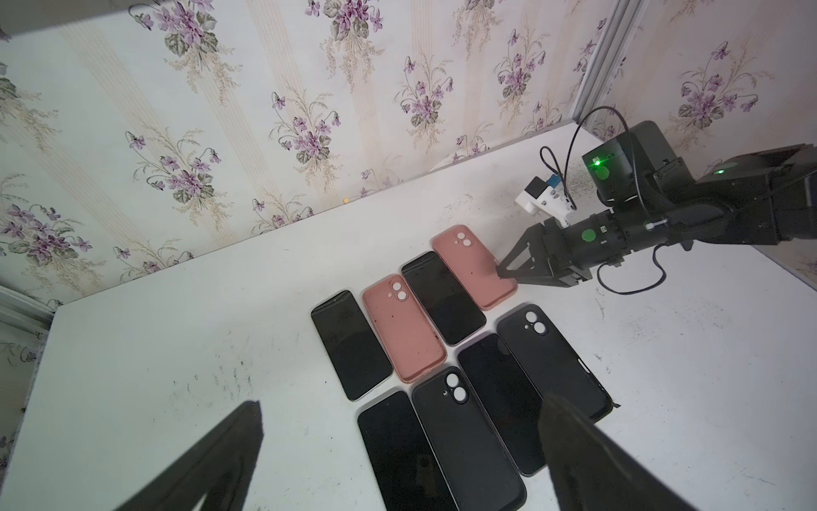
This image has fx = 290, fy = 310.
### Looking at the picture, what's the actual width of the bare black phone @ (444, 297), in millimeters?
Just about 71 millimeters.

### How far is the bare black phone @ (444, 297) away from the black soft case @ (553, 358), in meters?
approx 0.168 meters

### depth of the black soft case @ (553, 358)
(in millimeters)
It's 391 millimeters away.

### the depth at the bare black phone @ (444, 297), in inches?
17.8 inches.

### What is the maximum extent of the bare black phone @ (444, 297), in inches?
close to 5.7 inches

